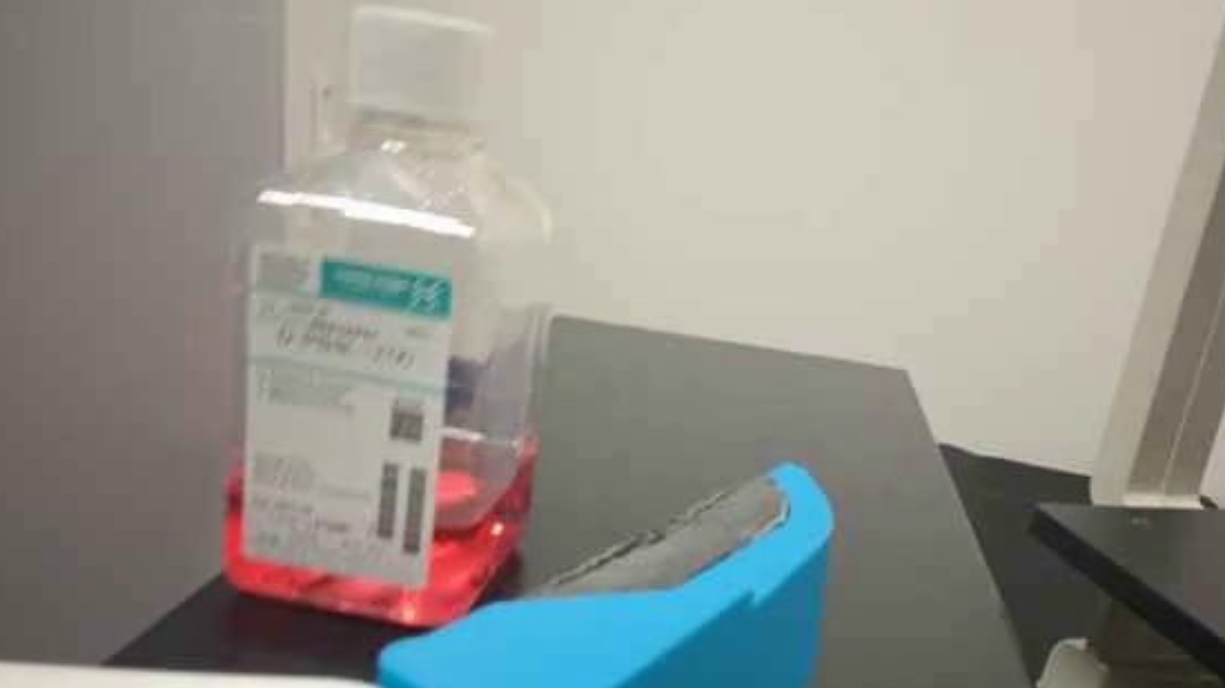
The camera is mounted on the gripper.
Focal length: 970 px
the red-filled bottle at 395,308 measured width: 8.8 centimeters
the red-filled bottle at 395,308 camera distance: 26.6 centimeters
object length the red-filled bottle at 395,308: 17.3 centimeters
